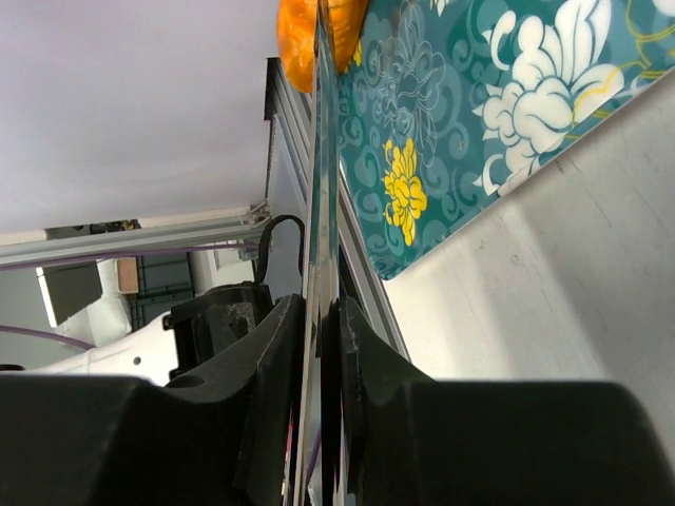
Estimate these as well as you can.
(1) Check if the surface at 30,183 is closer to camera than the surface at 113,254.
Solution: Yep
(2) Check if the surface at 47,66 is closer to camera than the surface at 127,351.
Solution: Nope
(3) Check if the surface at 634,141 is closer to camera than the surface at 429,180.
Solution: Yep
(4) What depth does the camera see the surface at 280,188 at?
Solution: ~23.5 inches
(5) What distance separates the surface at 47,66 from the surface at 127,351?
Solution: ~12.3 inches
